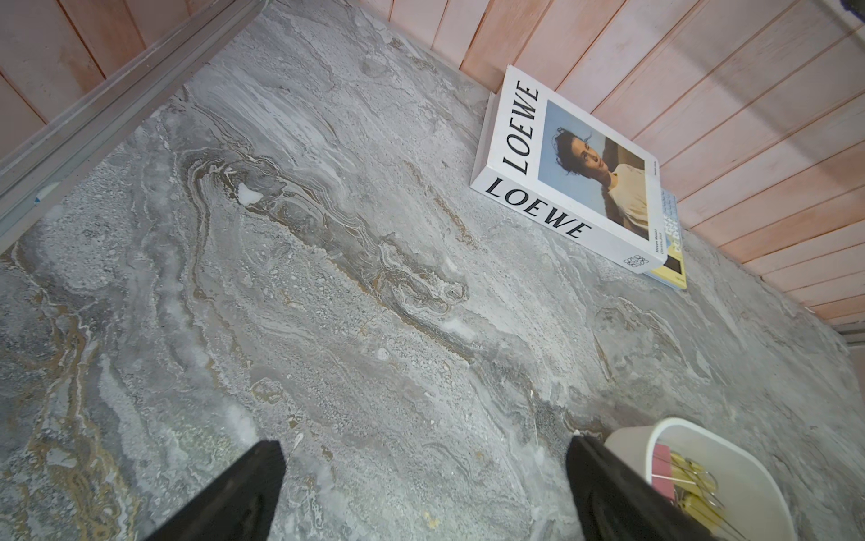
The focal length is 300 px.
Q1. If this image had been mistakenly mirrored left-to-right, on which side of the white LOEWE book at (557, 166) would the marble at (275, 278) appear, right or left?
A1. right

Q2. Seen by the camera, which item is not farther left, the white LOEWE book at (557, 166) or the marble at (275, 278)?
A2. the white LOEWE book

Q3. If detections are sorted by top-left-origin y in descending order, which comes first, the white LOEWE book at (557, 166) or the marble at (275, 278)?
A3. the marble

